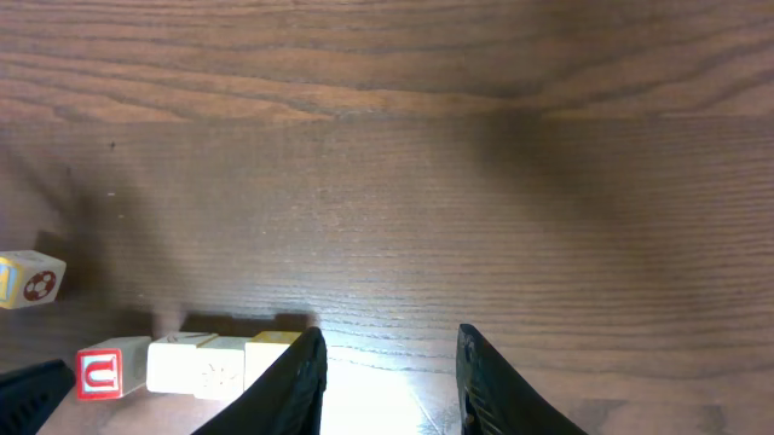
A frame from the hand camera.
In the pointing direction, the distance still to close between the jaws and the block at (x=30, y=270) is 141mm.
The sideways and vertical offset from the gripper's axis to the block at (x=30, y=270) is 230mm left and 66mm down.
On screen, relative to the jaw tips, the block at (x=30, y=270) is higher.
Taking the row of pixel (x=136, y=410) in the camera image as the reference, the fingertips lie above it.
